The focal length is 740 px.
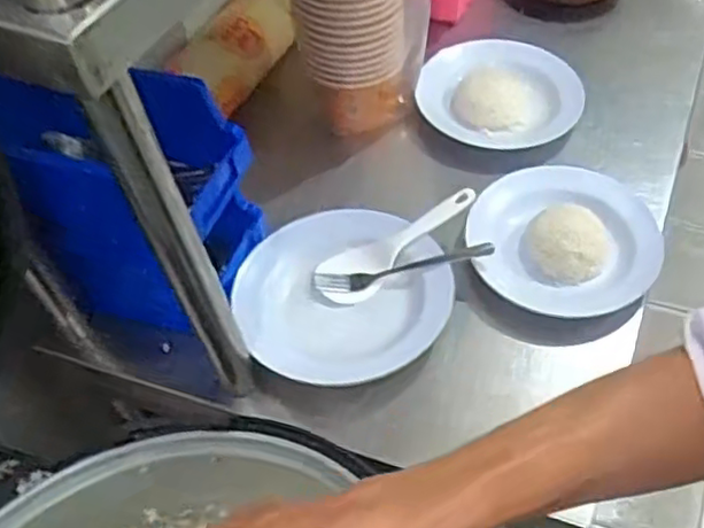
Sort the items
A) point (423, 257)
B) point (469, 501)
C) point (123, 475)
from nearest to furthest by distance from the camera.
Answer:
point (469, 501) < point (123, 475) < point (423, 257)

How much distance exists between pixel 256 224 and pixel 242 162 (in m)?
0.089

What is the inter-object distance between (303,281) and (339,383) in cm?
13.1

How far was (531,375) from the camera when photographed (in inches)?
29.53

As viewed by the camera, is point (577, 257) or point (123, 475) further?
point (577, 257)

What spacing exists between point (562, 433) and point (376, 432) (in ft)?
1.161

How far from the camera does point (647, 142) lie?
94.6 centimetres

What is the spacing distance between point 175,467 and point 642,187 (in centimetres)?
63.6

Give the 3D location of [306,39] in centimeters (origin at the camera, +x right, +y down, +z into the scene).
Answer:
(-4.9, -26.6, 91.5)

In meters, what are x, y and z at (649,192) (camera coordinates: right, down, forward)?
(0.380, -0.094, 0.899)

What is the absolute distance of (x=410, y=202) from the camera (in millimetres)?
983

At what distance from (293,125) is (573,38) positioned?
440 mm

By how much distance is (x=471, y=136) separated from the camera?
959 millimetres

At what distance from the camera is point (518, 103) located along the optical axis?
0.977 m

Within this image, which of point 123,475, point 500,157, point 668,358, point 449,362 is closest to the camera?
point 668,358

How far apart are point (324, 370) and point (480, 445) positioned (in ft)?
1.246

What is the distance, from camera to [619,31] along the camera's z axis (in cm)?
111.3

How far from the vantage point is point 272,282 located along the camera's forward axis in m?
0.808

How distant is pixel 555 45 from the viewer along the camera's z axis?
1073 millimetres

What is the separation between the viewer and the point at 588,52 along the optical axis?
41.29 inches

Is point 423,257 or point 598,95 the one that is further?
point 598,95

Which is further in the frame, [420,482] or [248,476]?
[248,476]

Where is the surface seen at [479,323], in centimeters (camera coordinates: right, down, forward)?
(13.7, 6.3, 78.3)
